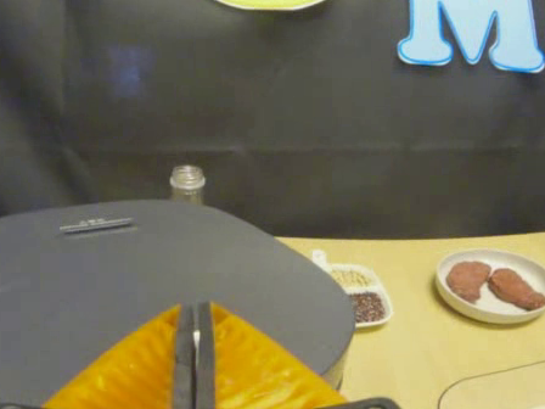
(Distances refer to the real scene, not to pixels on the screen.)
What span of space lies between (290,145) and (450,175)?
367 mm

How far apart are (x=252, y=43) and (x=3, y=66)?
0.518 m

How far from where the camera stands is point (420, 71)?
696 millimetres

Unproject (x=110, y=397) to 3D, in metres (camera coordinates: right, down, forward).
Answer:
(-0.041, 0.064, 0.091)

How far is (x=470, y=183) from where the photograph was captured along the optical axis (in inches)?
31.31

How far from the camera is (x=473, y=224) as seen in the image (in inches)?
32.97

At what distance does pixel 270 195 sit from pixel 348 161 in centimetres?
17.2

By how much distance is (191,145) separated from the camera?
0.719 meters

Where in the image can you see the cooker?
(135, 285)

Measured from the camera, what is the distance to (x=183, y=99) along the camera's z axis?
0.679 m

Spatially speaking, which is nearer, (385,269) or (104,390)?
(104,390)

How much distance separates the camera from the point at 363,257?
64.8cm

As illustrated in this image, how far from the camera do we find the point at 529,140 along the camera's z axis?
0.768 metres

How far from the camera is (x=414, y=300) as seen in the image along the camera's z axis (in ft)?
1.730

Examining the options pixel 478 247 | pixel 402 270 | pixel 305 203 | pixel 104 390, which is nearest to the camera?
pixel 104 390

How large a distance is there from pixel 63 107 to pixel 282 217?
508mm

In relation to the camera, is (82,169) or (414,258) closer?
(414,258)

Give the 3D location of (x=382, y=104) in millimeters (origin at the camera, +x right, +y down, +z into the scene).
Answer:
(221, -211, 716)
